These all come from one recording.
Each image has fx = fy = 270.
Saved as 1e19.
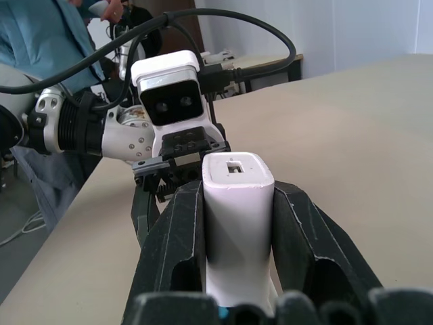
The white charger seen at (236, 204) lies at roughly 7.9 cm from the camera.
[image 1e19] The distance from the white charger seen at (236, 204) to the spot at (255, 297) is 4.0 cm.
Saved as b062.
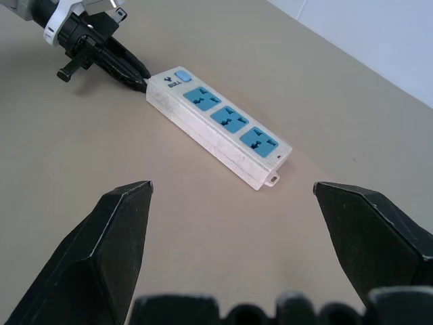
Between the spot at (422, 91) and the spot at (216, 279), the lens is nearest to the spot at (216, 279).
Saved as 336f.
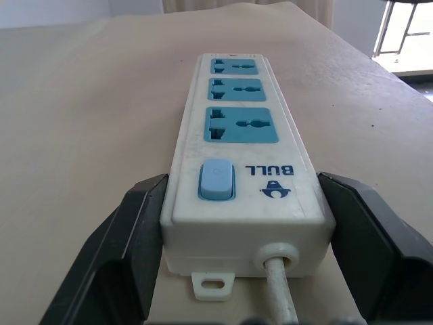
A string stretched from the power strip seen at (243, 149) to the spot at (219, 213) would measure 3.6 cm.
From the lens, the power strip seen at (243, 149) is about 11.1 cm away.
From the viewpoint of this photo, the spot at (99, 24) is 51.7 cm away.
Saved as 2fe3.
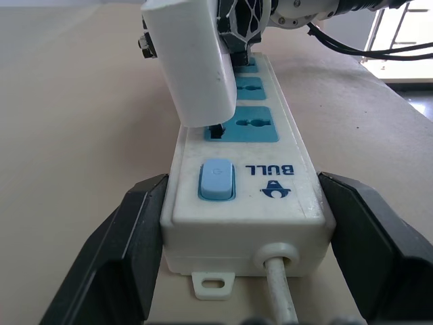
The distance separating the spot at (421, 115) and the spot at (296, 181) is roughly 16.6 cm.
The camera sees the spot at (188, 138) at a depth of 11.9 cm.
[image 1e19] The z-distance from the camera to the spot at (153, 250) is 6.0 cm.
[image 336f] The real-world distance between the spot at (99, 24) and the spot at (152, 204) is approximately 56.5 cm.
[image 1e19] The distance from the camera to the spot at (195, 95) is 18.4 cm.
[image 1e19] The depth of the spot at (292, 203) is 7.2 cm.
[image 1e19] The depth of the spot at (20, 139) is 24.9 cm.
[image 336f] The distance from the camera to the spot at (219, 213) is 8.4 cm.
